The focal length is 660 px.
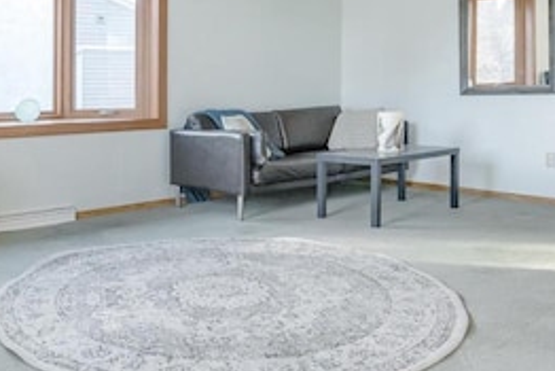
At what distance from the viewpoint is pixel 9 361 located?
7.49 ft

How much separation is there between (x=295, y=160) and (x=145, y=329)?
2.65 meters

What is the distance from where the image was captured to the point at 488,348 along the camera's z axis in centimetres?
258

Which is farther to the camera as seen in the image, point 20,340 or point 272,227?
point 272,227

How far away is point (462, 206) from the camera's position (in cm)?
538

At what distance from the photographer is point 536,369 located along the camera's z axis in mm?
2423

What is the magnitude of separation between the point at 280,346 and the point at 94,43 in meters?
3.40

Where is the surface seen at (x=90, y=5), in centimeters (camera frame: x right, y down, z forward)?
(-149, -143, 497)

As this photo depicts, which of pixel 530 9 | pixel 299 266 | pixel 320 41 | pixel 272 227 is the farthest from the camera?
pixel 320 41

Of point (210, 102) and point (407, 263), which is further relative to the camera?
point (210, 102)

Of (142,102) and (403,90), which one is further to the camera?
(403,90)

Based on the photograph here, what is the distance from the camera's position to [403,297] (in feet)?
10.0

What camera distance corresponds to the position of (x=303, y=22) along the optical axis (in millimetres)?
6280

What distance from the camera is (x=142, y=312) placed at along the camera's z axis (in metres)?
2.75

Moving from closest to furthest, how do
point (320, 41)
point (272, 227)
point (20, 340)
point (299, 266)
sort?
1. point (20, 340)
2. point (299, 266)
3. point (272, 227)
4. point (320, 41)

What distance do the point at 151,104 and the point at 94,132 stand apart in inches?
23.3

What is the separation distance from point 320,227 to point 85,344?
228 cm

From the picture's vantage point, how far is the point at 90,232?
425cm

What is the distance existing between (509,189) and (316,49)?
2.13 meters

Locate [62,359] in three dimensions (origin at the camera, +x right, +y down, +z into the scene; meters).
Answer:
(-0.75, 0.59, 2.29)

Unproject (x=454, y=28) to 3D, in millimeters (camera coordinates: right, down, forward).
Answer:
(1534, -1401, 5916)

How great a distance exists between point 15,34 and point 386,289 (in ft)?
10.6

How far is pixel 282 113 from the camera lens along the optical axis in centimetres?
578
